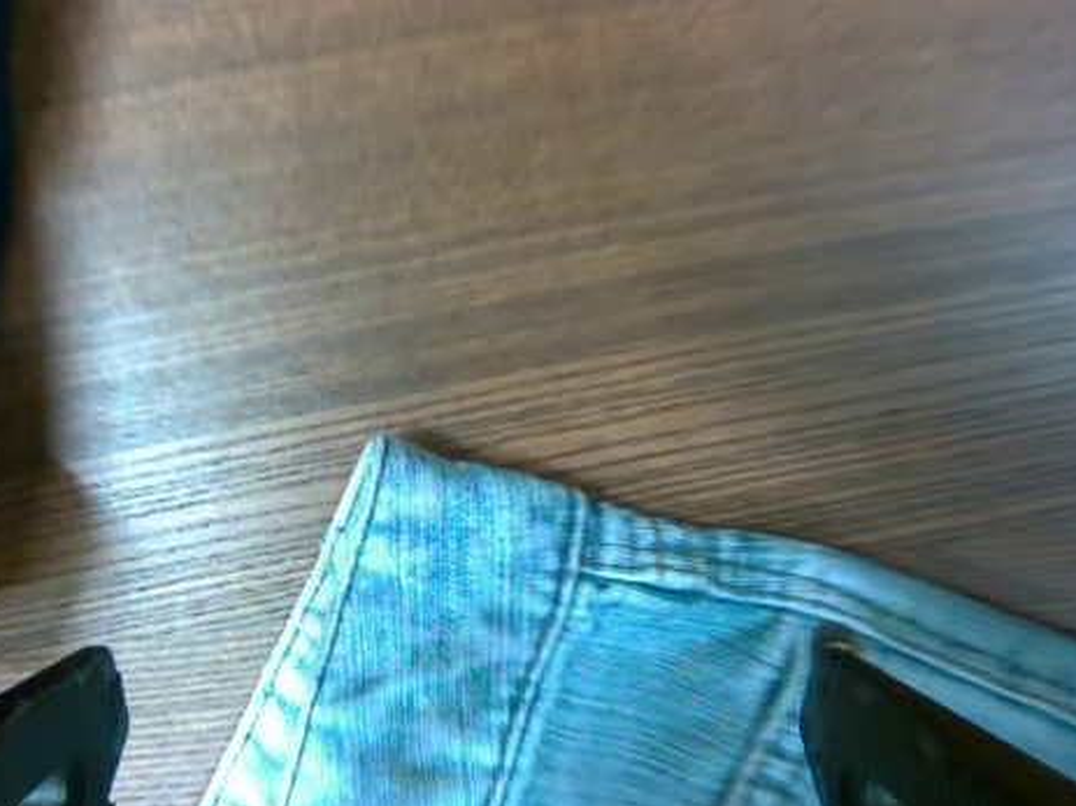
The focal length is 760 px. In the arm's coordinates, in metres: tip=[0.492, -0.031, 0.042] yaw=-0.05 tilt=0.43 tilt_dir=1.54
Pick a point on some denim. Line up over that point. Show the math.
Denim: pixel (540, 672)
Going straight down, the gripper lands at: (468, 584)
Error right in the image ~ 0.015 m
Error up in the image ~ -0.017 m
Image right, in the arm's axes = (cos(yaw), sin(yaw)) = (cos(-0.05), sin(-0.05)) = (0.999, -0.050)
Image up, in the arm's axes = (-sin(yaw), cos(yaw)) = (0.050, 0.999)
Move = error right * image right + error up * image up = 0.015 * (0.999, -0.050) + (-0.017) * (0.050, 0.999) = (0.014, -0.018) m
New position = tip + move = (0.492, -0.031) + (0.014, -0.018) = (0.506, -0.049) m
Distance to move = sqrt(0.014**2 + (-0.018)**2) = 0.023 m
Lined up to begin with (within 0.02 m)? 0.023 >= 0.02, so no
